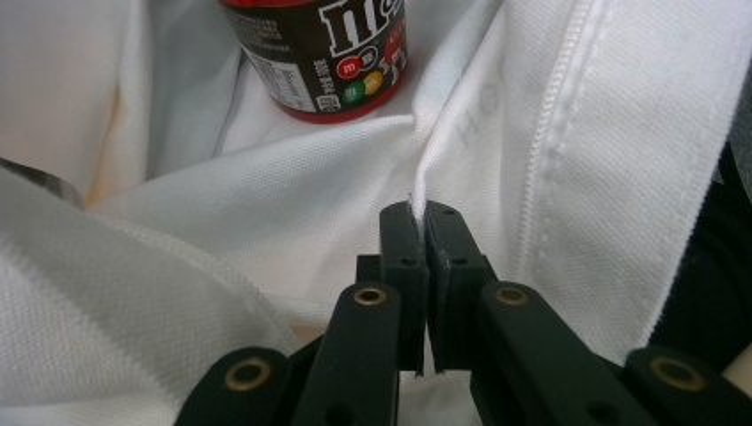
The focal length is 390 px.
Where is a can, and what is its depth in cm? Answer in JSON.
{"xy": [325, 47], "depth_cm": 12.4}
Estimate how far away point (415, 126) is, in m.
0.133
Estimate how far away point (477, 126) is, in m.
0.119
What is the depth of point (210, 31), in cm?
16.4
